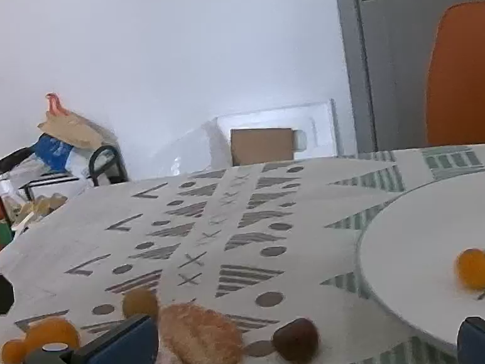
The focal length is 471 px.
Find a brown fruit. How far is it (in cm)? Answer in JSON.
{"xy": [295, 340], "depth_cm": 24.1}
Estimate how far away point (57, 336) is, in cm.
25.2
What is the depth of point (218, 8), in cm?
160.6
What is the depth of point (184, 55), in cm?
169.8
